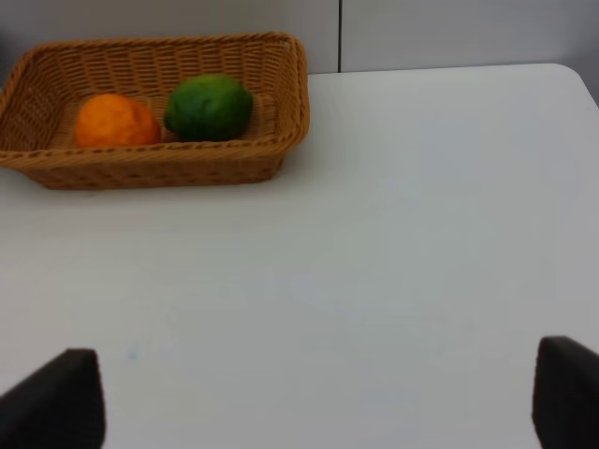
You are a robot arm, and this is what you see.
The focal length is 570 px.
Point 56,79 to the tan basket at 160,170, how far?
(a) 20.8 centimeters (b) 32.9 centimeters (c) 51.9 centimeters (d) 81.8 centimeters
a
Which is farther away in this picture, point 438,71 or the tan basket at 160,170?
(a) point 438,71 (b) the tan basket at 160,170
a
Which is more close to camera, point 4,429 or point 339,202?
(a) point 339,202 (b) point 4,429
b
